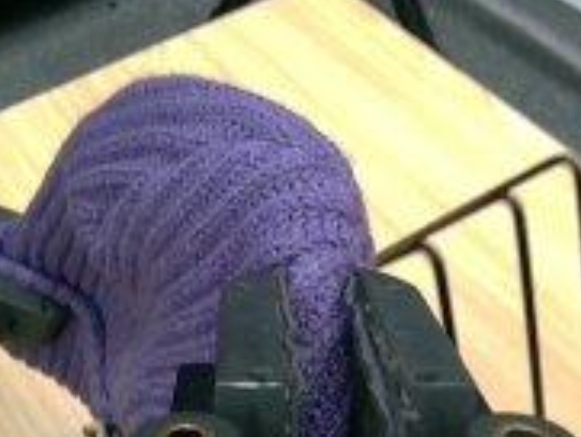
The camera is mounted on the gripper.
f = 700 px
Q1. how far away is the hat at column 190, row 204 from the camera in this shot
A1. 12.9 cm

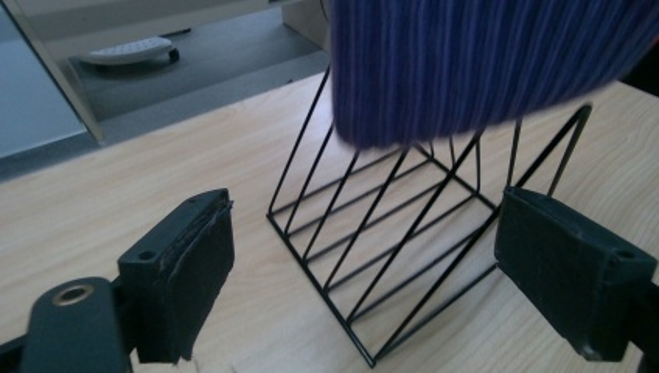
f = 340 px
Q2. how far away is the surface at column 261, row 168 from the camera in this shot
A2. 36.6 cm

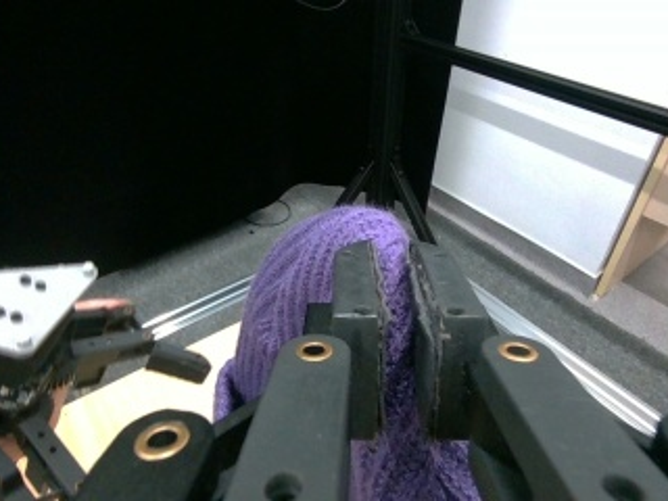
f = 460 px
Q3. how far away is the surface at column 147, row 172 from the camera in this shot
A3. 132.8 cm

